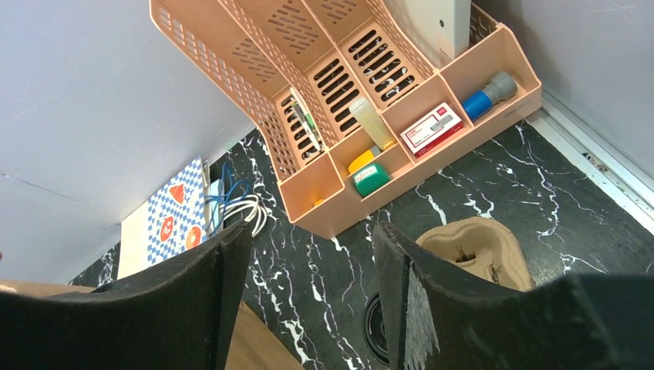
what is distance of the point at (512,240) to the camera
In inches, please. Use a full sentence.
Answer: The depth of the point at (512,240) is 12.0 in.
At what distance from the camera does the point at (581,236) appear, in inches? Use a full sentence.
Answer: The point at (581,236) is at a depth of 13.1 in.
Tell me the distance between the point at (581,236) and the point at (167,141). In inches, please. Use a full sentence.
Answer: distance from the point at (581,236) to the point at (167,141) is roughly 26.1 in
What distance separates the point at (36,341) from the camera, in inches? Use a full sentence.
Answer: The distance from the camera to the point at (36,341) is 1.7 in.
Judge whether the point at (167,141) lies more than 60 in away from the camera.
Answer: No.
